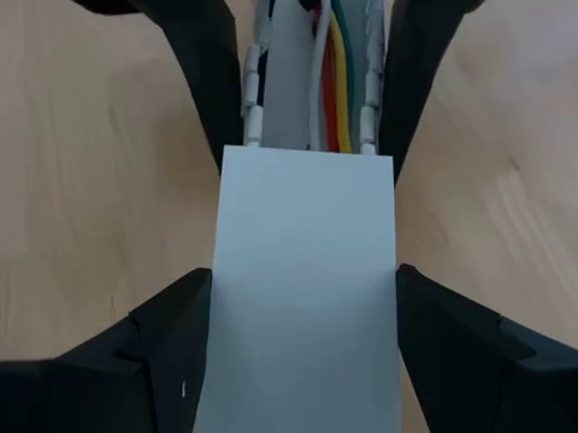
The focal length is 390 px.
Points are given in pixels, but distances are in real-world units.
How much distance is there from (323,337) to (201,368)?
33 mm

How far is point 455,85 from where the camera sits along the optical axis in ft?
0.65

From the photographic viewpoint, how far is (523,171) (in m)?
0.18

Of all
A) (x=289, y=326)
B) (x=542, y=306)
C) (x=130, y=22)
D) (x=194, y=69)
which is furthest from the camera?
(x=130, y=22)

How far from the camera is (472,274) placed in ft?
0.54

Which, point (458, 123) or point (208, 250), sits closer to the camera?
point (208, 250)

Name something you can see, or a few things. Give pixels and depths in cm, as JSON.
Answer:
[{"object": "flat white plastic cover strip", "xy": [307, 289], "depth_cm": 10.8}]

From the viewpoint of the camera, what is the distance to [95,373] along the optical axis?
4.6 cm

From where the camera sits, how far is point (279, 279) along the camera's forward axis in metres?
0.11

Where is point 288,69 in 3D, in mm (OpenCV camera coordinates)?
(0, -48, 129)

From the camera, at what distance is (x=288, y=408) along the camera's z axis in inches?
3.93

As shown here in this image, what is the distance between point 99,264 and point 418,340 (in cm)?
13.4

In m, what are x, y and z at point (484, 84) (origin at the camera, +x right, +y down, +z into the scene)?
(0.096, -0.065, 0.200)

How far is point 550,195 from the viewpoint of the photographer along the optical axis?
0.580ft

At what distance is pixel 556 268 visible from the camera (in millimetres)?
164

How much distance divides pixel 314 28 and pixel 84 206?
0.12 m

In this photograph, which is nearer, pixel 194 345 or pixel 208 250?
pixel 194 345

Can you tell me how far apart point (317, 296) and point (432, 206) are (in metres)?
0.09
